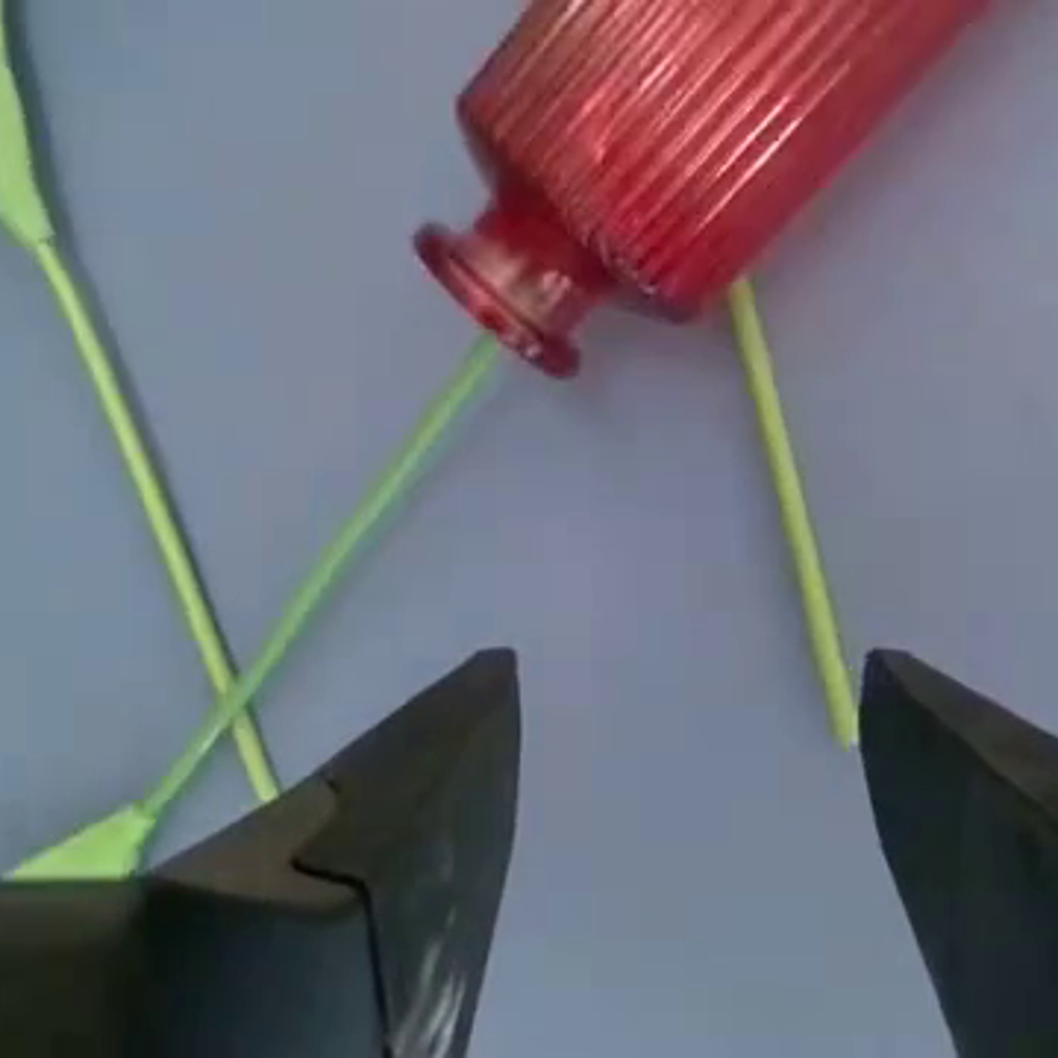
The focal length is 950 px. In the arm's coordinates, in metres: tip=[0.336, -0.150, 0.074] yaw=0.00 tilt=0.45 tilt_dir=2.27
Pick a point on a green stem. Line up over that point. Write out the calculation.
Green stem: at (815, 598)
Spot straight below the gripper: (775, 624)
Gap right in the image ≈ 0.008 m
Gap up in the image ≈ 0.006 m
Image right, in the arm's axes = (cos(yaw), sin(yaw)) = (cos(0.00), sin(0.00)) = (1.000, 0.000)
Image up, in the arm's axes = (-sin(yaw), cos(yaw)) = (0.000, 1.000)
Move = gap right × image right + gap up × image up = 0.008 × (1.000, 0.000) + 0.006 × (0.000, 1.000) = (0.008, 0.006) m
New position = tip + move = (0.336, -0.150) + (0.008, 0.006) = (0.344, -0.144) m
Distance to move = √(0.008² + 0.006²) = 0.010 m
Lined up before moving (within 0.02 m)? 0.010 < 0.02, so yes
